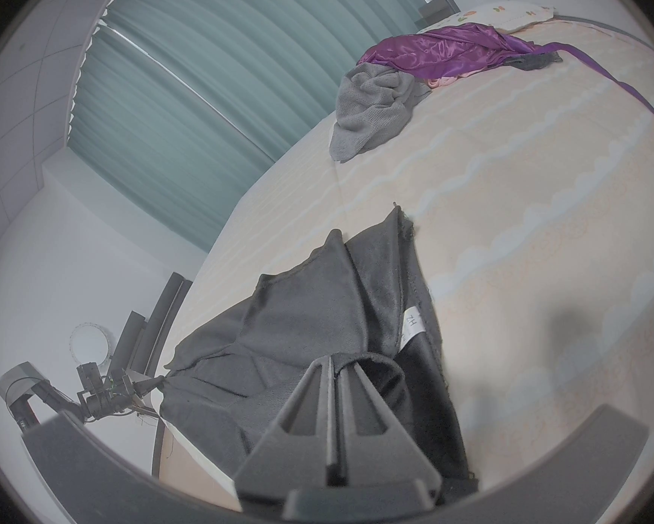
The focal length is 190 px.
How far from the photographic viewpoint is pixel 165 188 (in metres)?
1.751

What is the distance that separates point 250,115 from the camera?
4.170 ft

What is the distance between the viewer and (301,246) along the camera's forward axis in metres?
0.264

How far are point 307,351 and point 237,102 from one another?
182.5 cm

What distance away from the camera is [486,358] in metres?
0.075

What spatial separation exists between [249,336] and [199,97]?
1962 mm

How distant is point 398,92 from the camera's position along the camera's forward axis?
0.258 meters

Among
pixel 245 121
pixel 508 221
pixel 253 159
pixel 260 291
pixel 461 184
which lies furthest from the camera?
pixel 253 159

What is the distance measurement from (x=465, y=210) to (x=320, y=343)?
14.7 cm

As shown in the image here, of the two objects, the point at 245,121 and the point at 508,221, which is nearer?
the point at 508,221

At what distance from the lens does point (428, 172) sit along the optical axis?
174mm

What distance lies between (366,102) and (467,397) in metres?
0.381

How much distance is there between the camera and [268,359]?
0.570ft

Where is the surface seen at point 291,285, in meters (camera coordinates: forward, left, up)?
(0.203, 0.037, -0.024)

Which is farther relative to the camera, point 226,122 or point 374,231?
point 226,122

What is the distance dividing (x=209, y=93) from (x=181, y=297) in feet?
6.703

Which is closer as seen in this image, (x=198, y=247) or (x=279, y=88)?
(x=279, y=88)

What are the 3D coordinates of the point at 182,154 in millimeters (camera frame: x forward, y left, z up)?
(1498, 1424, 1048)

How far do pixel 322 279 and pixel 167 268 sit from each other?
8.515ft

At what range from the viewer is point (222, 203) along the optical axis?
1928 mm

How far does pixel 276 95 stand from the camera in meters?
1.165

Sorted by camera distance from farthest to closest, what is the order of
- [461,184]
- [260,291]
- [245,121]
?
[245,121] > [260,291] > [461,184]

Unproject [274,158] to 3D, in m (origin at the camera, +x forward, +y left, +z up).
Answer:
(1.540, 0.460, 0.896)
